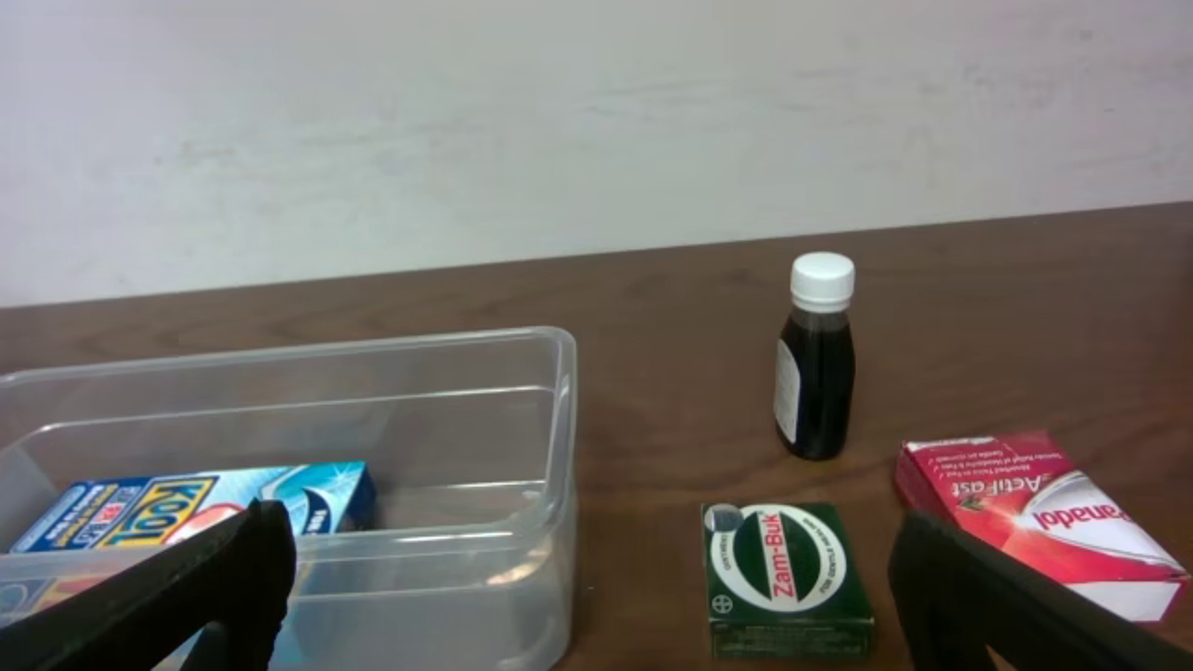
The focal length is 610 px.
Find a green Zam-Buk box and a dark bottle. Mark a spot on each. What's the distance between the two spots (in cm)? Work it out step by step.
Green Zam-Buk box: at (787, 575), depth ≈ 25.0 cm
Dark bottle: at (817, 364), depth ≈ 30.8 cm
Offset in the image plane ≈ 9.1 cm
Depth offset = 30.8 − 25.0 = 5.8 cm
Straight-line distance = √(offset in the image plane² + depth offset²) = √(9.1² + 5.8²) = 10.8 cm
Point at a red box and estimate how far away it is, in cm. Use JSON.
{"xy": [1035, 513], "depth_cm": 25.2}
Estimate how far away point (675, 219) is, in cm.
58.8
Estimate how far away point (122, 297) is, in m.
0.645
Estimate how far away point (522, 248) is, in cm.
60.6
